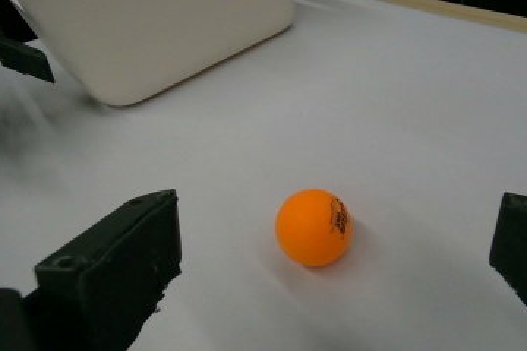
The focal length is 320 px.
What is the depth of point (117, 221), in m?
0.065
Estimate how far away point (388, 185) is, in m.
0.207
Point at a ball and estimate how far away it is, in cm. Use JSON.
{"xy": [315, 227], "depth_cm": 15.1}
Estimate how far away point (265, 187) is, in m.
0.216
